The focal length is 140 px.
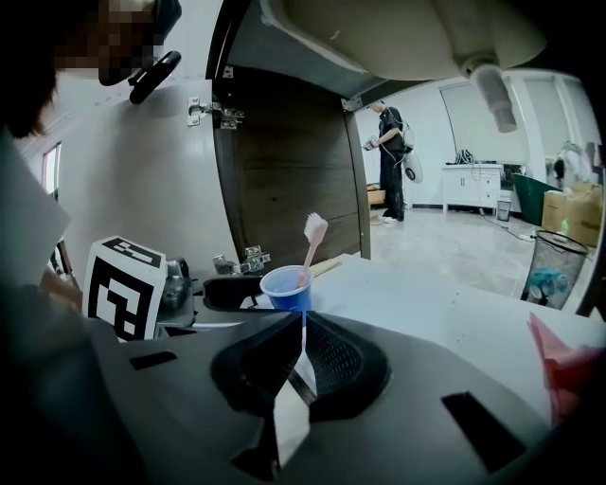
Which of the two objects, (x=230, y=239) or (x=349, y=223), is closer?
(x=230, y=239)

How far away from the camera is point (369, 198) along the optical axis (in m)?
1.543

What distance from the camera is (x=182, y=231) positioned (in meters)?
0.183

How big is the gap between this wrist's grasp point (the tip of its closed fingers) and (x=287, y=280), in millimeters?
99

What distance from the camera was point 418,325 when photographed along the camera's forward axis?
0.149m

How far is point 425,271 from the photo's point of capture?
23.37 inches

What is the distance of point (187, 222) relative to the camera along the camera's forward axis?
185mm

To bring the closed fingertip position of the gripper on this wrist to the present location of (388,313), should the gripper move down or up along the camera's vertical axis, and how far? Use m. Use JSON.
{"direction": "down", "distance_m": 0.055}

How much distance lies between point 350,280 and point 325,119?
0.429 metres

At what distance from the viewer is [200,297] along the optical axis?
0.400 feet

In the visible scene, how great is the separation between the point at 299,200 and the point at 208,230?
199 millimetres

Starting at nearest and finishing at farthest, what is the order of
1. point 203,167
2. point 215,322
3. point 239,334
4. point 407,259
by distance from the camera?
point 239,334, point 215,322, point 203,167, point 407,259

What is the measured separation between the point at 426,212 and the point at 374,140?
162.3cm

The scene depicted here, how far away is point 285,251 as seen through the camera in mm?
315

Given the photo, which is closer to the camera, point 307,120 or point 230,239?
point 230,239

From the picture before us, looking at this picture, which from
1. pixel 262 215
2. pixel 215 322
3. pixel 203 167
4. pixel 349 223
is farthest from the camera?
pixel 349 223

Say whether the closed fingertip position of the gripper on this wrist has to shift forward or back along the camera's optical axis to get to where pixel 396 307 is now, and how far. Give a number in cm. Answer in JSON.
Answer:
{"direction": "forward", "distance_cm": 8.6}

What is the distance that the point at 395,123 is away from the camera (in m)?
1.233

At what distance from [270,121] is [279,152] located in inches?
2.89

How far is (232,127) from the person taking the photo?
0.697 feet

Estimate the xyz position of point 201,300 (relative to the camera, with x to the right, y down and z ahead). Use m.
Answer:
(-0.101, 0.058, 0.118)

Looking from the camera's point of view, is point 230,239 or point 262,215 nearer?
point 230,239

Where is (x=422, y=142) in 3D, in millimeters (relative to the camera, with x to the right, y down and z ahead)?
(2488, -2075, 2103)

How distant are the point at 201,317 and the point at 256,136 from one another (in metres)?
0.310

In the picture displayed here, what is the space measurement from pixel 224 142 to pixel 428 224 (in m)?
1.949

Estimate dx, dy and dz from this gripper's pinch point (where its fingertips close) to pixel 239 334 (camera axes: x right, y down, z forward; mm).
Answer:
(-29, -1, -39)

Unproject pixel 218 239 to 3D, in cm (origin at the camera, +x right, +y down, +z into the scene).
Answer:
(-14.0, -0.4, 21.5)
